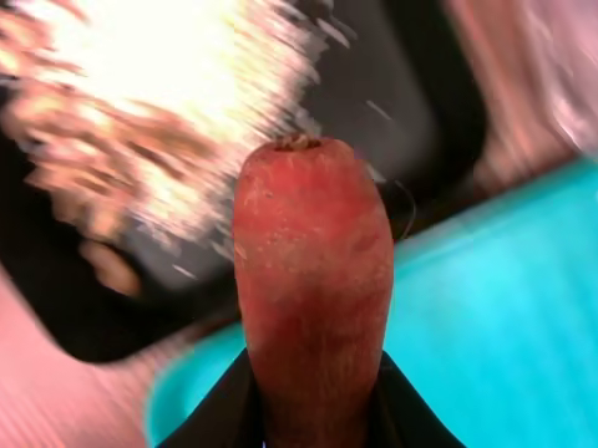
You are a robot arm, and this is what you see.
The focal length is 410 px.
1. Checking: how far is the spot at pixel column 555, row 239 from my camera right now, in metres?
Looks like 0.179 m.
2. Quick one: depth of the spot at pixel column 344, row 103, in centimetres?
About 17.2 cm.
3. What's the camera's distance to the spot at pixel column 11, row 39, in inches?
Maybe 6.8 in.
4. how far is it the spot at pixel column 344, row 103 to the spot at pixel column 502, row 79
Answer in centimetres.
Looks like 6.9 cm.
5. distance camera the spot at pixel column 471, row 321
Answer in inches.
Depth: 7.5 in.
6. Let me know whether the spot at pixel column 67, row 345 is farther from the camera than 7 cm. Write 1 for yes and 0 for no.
1
